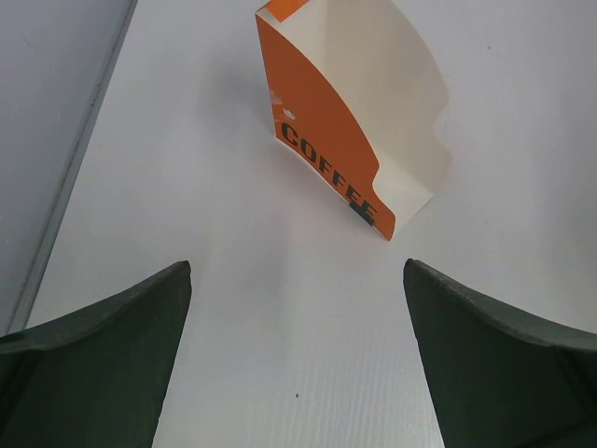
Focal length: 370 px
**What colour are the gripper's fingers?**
Black

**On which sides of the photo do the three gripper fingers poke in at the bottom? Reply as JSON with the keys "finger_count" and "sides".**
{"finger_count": 2, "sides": ["left", "right"]}

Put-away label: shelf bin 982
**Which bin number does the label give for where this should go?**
Bin 982

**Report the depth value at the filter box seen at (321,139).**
9.5 in

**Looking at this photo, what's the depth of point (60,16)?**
11.8 in

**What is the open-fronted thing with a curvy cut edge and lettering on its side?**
An open cardboard holder marked COFFEE

